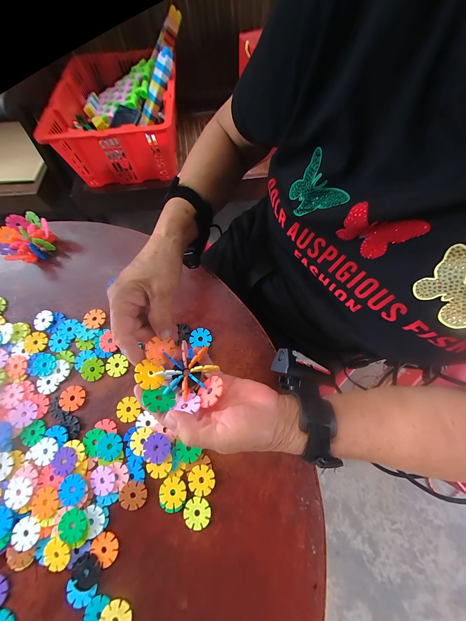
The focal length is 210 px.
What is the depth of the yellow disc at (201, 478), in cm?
25.4
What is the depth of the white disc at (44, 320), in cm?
32.3
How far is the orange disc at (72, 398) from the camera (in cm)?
28.6
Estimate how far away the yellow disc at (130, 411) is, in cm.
28.1
